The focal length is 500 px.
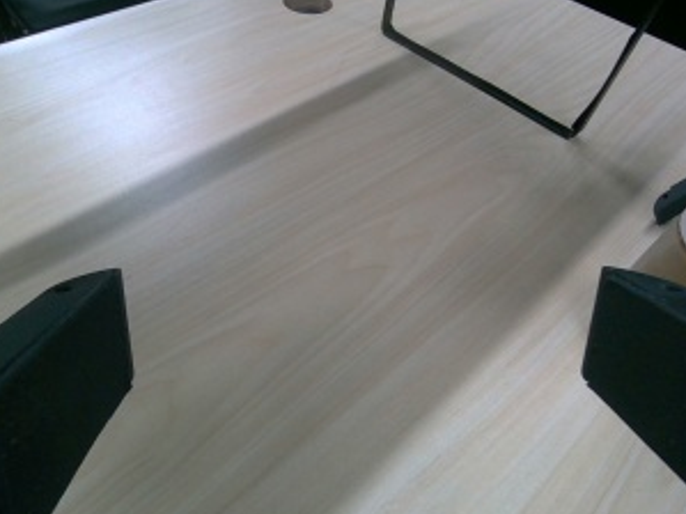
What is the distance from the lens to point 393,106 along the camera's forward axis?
0.40 metres

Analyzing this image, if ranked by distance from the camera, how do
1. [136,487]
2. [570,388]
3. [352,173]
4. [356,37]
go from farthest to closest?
[356,37], [352,173], [570,388], [136,487]

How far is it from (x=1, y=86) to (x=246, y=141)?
0.642 ft

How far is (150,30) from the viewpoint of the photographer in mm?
434

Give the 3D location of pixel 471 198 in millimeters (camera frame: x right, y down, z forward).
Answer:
(85, -39, 340)

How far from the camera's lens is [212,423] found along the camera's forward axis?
225 mm

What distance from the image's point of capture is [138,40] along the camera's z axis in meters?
0.42

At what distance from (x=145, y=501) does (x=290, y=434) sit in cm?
6.6

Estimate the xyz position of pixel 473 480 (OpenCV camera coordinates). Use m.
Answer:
(0.058, 0.100, 0.226)

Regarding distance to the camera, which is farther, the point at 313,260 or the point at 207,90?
the point at 207,90

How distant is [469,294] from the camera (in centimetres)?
29.0

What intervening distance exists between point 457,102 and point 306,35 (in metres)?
0.16

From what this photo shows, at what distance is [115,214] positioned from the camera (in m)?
0.29

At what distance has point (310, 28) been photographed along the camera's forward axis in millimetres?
467

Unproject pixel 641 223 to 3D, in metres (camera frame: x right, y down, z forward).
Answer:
(0.197, -0.022, 0.344)

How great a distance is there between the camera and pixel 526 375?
26.3 cm

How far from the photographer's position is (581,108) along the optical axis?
0.43 metres

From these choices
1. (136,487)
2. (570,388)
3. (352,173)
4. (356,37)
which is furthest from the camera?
(356,37)

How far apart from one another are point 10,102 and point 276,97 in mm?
196

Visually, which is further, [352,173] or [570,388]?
[352,173]

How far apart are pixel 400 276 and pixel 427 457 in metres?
0.10

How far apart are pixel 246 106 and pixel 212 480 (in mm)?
270

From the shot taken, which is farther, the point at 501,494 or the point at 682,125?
the point at 682,125
